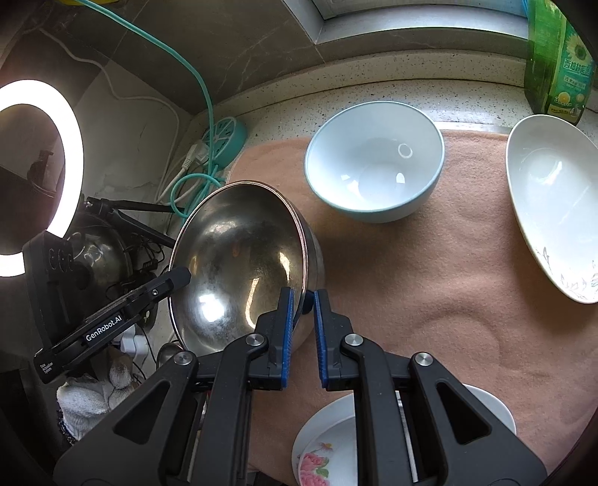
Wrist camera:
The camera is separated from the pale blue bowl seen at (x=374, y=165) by 0.194 meters.
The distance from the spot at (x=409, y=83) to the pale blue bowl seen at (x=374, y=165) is 0.201 meters.
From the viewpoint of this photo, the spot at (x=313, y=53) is 0.273 meters away.
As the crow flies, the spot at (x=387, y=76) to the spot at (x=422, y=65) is 0.061 meters.
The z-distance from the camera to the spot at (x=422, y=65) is 0.225 meters.
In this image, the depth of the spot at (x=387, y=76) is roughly 0.269 meters.
